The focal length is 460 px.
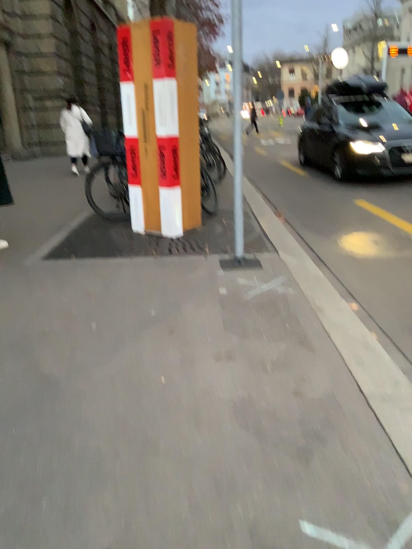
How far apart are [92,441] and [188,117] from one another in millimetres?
3588

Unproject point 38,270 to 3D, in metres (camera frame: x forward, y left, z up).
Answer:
(3.79, 1.39, -0.01)

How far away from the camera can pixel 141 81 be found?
4.32 m

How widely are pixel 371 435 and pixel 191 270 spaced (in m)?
2.15

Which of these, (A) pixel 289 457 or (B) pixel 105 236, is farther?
(B) pixel 105 236

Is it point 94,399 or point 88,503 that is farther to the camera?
point 94,399

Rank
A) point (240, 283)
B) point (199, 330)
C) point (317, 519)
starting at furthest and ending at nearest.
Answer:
point (240, 283) → point (199, 330) → point (317, 519)

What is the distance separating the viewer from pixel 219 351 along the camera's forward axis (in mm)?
2377

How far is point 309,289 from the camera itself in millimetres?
3254

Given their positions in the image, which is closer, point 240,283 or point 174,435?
point 174,435

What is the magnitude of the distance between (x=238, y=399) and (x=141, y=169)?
314 cm

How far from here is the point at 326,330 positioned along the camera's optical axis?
102 inches

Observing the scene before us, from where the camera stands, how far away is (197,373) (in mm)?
2184

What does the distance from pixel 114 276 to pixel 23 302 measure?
0.71 metres

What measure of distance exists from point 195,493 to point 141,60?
154 inches

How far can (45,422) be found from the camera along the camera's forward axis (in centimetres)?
185

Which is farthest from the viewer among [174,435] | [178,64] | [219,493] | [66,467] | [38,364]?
[178,64]

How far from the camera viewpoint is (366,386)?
2068 millimetres

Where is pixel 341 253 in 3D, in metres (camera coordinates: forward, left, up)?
(4.26, -1.27, 0.14)

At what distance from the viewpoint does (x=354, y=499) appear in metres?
1.45

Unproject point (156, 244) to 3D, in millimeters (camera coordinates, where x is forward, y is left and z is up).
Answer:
(4465, 475, 235)

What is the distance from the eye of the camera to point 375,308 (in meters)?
3.08

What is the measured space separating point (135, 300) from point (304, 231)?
2.46 metres
